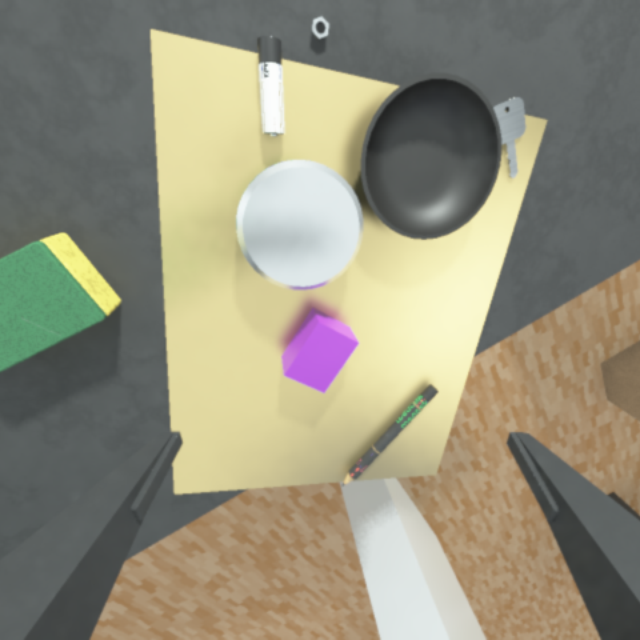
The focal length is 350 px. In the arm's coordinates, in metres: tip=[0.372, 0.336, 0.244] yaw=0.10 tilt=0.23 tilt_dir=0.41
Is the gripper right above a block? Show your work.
Block: at (319, 351)
Spot straight below the gripper: (293, 279)
Offset right in the picture ~ 0.014 m
Offset up in the picture ~ -0.051 m
Picture right, in the arm's axes = (cos(yaw), sin(yaw)) = (cos(0.10), sin(0.10)) = (0.995, 0.100)
Picture up, in the arm's axes = (-sin(yaw), cos(yaw)) = (-0.100, 0.995)
Move = offset right * picture right + offset up * picture up = 0.014 * (0.995, 0.100) + (-0.051) * (-0.100, 0.995) = (0.019, -0.049) m
Goal = tip + move = (0.372, 0.336) + (0.019, -0.049) = (0.391, 0.287) m
Distance to move = sqrt(0.019**2 + (-0.049)**2) = 0.053 m
Lined up (within 0.02 m)? 0.053 >= 0.02, so no
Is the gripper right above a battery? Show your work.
Battery: at (271, 84)
Spot straight below the gripper: (293, 279)
Offset right in the picture ~ -0.007 m
Offset up in the picture ~ 0.127 m
Picture right, in the arm's axes = (cos(yaw), sin(yaw)) = (cos(0.10), sin(0.10)) = (0.995, 0.100)
Picture up, in the arm's axes = (-sin(yaw), cos(yaw)) = (-0.100, 0.995)
Move = offset right * picture right + offset up * picture up = -0.007 * (0.995, 0.100) + 0.127 * (-0.100, 0.995) = (-0.020, 0.126) m
Goal = tip + move = (0.372, 0.336) + (-0.020, 0.126) = (0.352, 0.462) m
Distance to move = sqrt((-0.020)**2 + 0.126**2) = 0.128 m
Lined up (within 0.02 m)? 0.128 >= 0.02, so no
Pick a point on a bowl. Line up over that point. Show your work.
Bowl: at (431, 156)
Spot straight below the gripper: (293, 279)
Offset right in the picture ~ 0.107 m
Offset up in the picture ~ 0.088 m
Picture right, in the arm's axes = (cos(yaw), sin(yaw)) = (cos(0.10), sin(0.10)) = (0.995, 0.100)
Picture up, in the arm's axes = (-sin(yaw), cos(yaw)) = (-0.100, 0.995)
Move = offset right * picture right + offset up * picture up = 0.107 * (0.995, 0.100) + 0.088 * (-0.100, 0.995) = (0.098, 0.098) m
Goal = tip + move = (0.372, 0.336) + (0.098, 0.098) = (0.470, 0.434) m
Distance to move = sqrt(0.098**2 + 0.098**2) = 0.139 m
Already lined up (within 0.02 m)? 0.139 >= 0.02, so no
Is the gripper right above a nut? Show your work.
Nut: at (326, 28)
Spot straight below the gripper: (293, 279)
Offset right in the picture ~ 0.029 m
Offset up in the picture ~ 0.160 m
Picture right, in the arm's axes = (cos(yaw), sin(yaw)) = (cos(0.10), sin(0.10)) = (0.995, 0.100)
Picture up, in the arm's axes = (-sin(yaw), cos(yaw)) = (-0.100, 0.995)
Move = offset right * picture right + offset up * picture up = 0.029 * (0.995, 0.100) + 0.160 * (-0.100, 0.995) = (0.013, 0.162) m
Goal = tip + move = (0.372, 0.336) + (0.013, 0.162) = (0.385, 0.498) m
Distance to move = sqrt(0.013**2 + 0.162**2) = 0.163 m
Lined up (within 0.02 m)? 0.163 >= 0.02, so no
